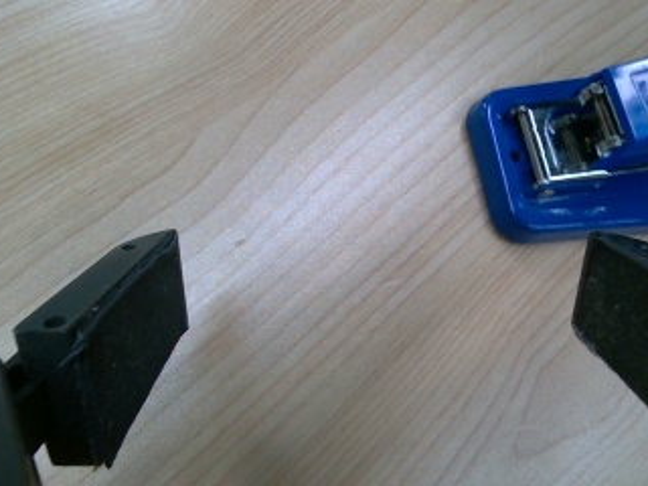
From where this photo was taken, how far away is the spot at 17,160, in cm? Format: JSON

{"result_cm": 13.2}

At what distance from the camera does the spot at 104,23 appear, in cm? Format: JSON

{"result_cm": 14.6}

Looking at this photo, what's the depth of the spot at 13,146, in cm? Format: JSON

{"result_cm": 13.3}

